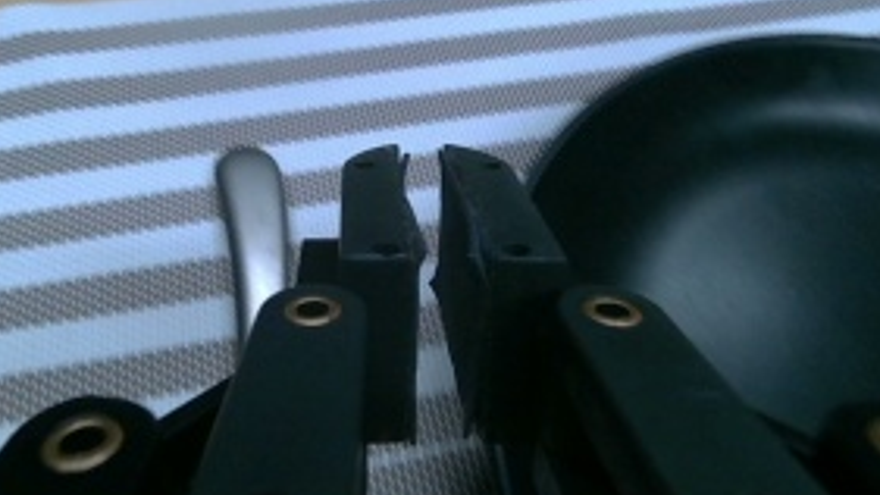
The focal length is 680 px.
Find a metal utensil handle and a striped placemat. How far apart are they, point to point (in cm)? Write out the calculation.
Metal utensil handle: pixel (248, 183), depth ≈ 18.3 cm
Striped placemat: pixel (421, 57), depth ≈ 21.9 cm
Gap in the image plane ≈ 6.4 cm
Depth gap = 21.9 − 18.3 = 3.6 cm
Total distance = √(gap in the image plane² + depth gap²) = √(6.4² + 3.6²) = 7.3 cm
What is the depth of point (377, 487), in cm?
14.6
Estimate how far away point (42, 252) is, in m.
0.176
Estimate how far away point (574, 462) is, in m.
0.070
